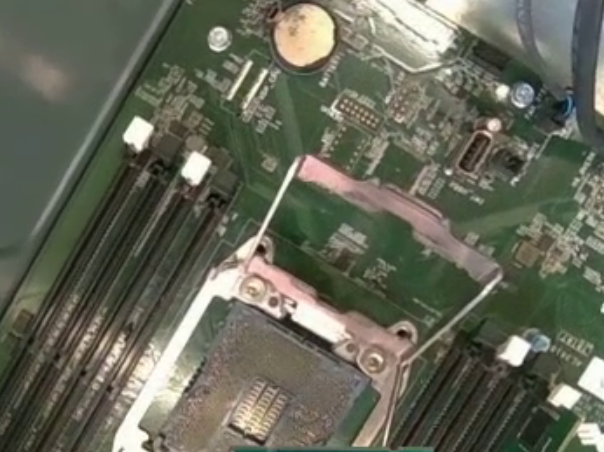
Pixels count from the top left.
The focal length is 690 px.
<question>What distance separates the spot at pixel 316,63 from the camera? Report lengths in millimeters.</question>
<answer>227mm</answer>
<question>Looking at this photo, what's the depth of the spot at pixel 178,390? Report lengths in millimeters.</question>
<answer>230mm</answer>
<question>what is distance between the spot at pixel 601,136 and the spot at pixel 178,390
Report lengths in millimeters.</question>
<answer>159mm</answer>
<question>Quick check: how far is the spot at pixel 248,18 from the spot at pixel 316,63? Report lengths in millimeters.</question>
<answer>28mm</answer>
<question>What's the camera depth reading for the spot at pixel 285,232? Report lengths in millimeters.</question>
<answer>232mm</answer>
<question>Quick one: depth of the spot at pixel 585,315? Report lengths in millimeters.</question>
<answer>234mm</answer>
